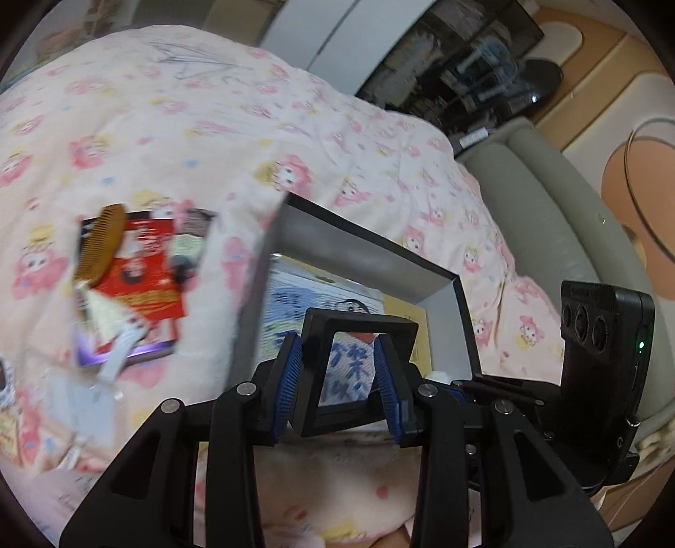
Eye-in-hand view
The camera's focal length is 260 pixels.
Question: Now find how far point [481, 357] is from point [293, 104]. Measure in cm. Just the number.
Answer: 79.6

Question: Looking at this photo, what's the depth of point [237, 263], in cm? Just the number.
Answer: 27.7

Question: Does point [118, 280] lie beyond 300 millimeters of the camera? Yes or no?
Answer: no

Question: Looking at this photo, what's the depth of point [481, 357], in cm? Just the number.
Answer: 44.8

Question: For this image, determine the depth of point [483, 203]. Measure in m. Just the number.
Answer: 0.897

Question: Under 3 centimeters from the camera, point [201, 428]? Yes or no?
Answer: no

